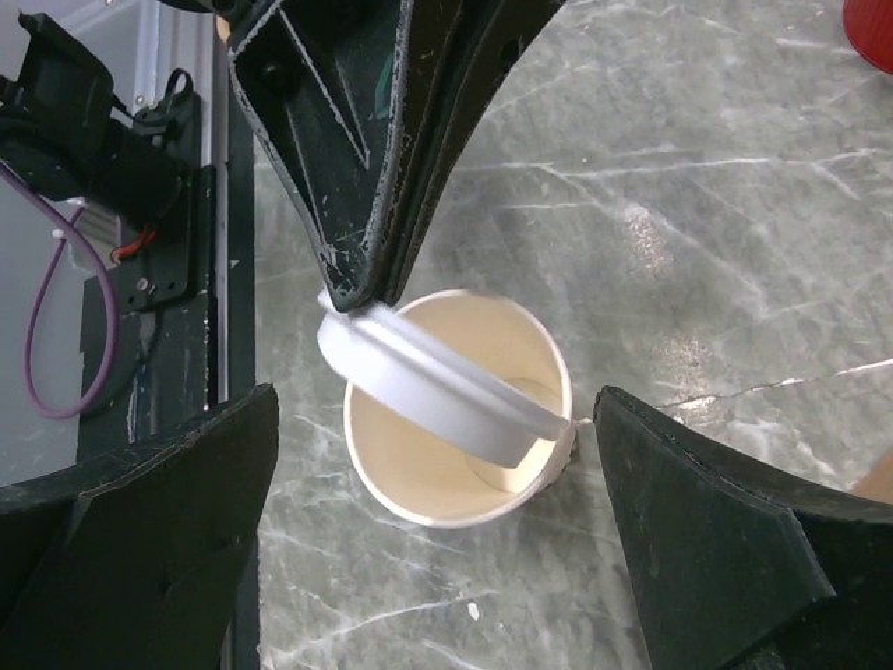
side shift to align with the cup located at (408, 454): 16 mm to the left
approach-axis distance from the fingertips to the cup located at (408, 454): 29 mm
